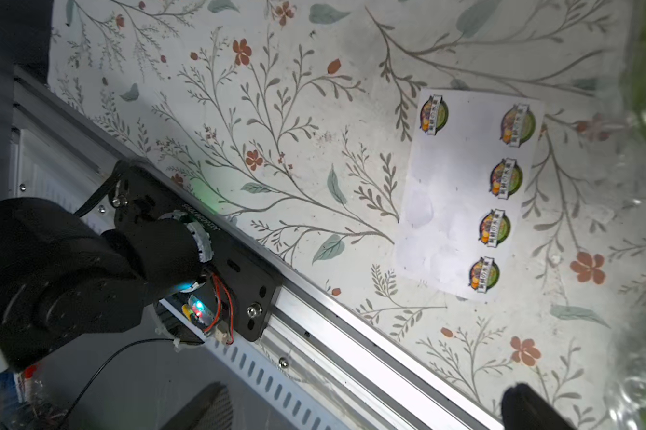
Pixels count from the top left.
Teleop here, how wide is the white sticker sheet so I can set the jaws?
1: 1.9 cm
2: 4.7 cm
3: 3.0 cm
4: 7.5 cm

4

